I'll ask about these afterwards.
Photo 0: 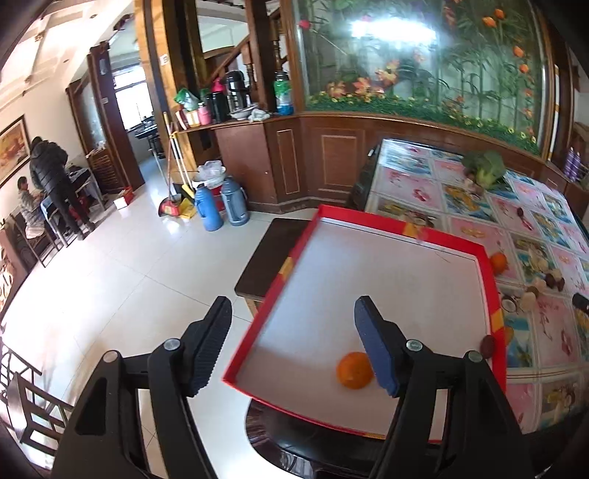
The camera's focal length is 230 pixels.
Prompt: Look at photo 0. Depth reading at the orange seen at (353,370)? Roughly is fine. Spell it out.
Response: Six inches.

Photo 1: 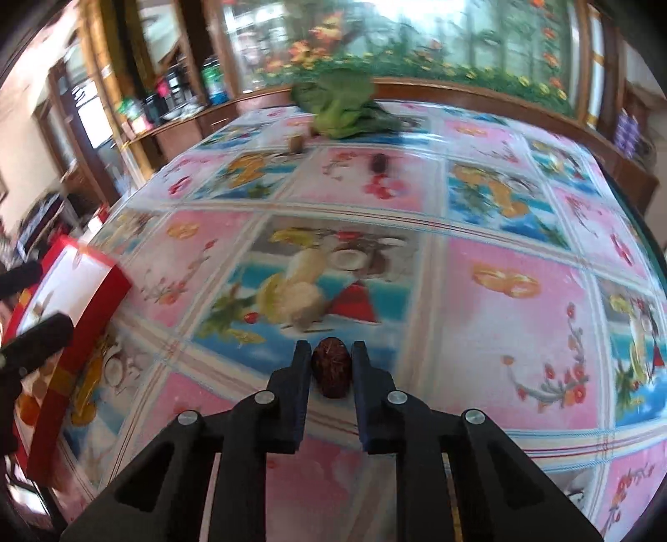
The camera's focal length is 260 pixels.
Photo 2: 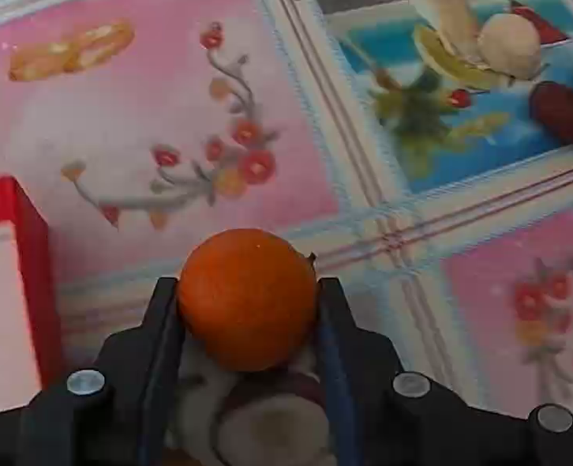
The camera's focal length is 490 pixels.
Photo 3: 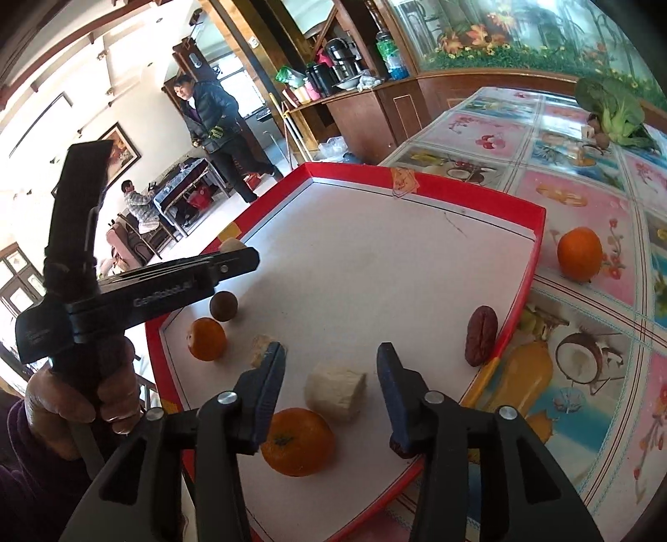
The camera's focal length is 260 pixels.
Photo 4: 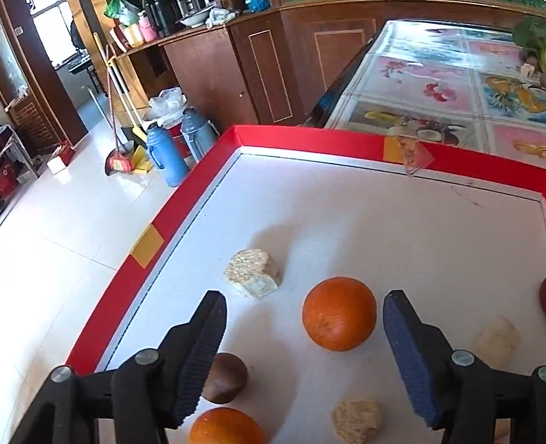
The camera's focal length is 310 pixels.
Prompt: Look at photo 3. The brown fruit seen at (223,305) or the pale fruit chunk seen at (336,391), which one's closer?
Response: The pale fruit chunk.

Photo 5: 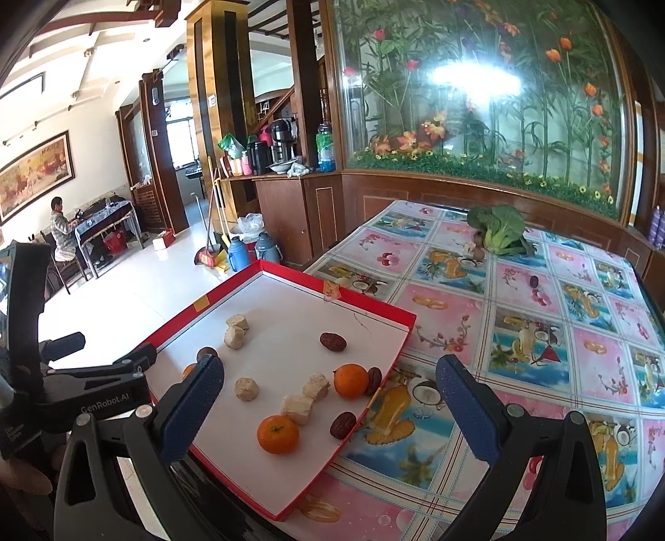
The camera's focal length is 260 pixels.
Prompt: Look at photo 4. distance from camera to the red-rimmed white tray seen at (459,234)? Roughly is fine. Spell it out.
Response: Seven inches.

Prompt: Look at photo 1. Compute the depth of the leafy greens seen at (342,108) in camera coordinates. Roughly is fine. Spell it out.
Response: Eleven inches.

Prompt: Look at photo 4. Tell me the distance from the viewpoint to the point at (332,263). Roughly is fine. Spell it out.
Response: Seven inches.

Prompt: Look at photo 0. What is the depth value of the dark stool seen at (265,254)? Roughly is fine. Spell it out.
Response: Twenty-eight inches.

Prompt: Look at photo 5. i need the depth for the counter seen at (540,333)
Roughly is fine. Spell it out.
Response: Ten inches.

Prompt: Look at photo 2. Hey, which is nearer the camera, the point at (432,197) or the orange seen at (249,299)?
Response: The orange seen at (249,299).

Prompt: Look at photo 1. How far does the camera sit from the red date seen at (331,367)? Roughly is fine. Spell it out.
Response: Four inches.

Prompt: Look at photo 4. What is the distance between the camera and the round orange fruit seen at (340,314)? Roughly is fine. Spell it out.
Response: Five inches.

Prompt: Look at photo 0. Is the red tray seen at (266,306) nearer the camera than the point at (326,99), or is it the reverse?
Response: The red tray seen at (266,306).

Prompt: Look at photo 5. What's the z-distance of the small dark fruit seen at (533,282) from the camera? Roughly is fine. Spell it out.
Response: Thirteen inches.

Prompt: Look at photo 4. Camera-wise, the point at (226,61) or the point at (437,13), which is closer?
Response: The point at (437,13).

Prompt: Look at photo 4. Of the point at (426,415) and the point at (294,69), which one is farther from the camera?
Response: The point at (294,69).

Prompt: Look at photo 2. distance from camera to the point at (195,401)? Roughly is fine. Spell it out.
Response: Five inches.

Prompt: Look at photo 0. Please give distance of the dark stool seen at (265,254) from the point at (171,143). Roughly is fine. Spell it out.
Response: Sixty-three inches.

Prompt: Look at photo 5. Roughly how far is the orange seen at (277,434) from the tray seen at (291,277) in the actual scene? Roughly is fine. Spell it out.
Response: Nine inches.

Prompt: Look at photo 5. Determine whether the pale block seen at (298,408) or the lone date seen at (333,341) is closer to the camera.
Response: The pale block.

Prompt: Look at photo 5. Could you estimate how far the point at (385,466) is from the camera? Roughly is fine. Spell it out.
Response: Seven inches.

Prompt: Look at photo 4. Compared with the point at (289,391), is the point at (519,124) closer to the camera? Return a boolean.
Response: False

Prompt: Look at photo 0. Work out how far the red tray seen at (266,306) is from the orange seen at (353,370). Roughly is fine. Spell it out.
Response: Four inches.

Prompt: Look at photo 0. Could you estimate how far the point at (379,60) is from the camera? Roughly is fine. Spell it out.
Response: Thirty-seven inches.

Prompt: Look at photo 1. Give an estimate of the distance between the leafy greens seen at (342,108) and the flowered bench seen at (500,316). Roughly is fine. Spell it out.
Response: Twelve inches.

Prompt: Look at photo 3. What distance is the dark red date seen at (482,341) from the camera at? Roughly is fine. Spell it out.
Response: Four inches.

